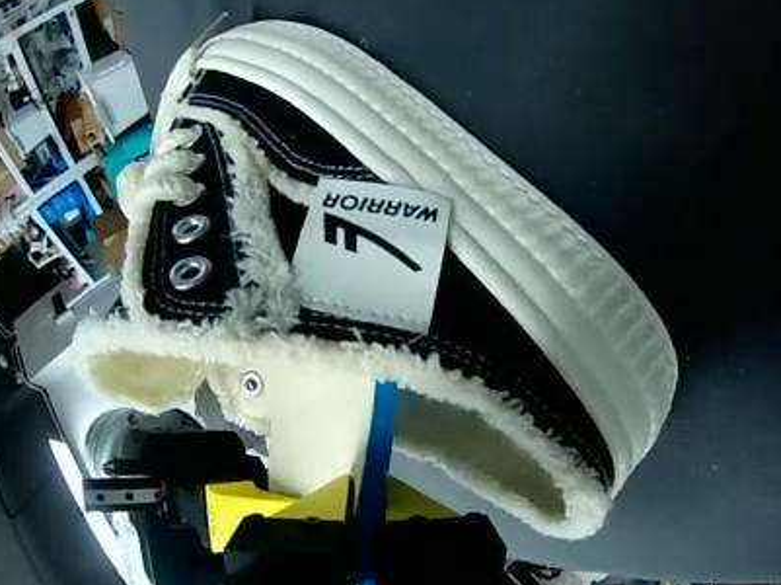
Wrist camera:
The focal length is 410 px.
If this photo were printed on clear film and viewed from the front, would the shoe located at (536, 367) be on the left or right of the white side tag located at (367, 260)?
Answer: right
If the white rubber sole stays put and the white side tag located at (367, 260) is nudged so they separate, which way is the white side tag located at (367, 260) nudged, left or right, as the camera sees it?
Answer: left
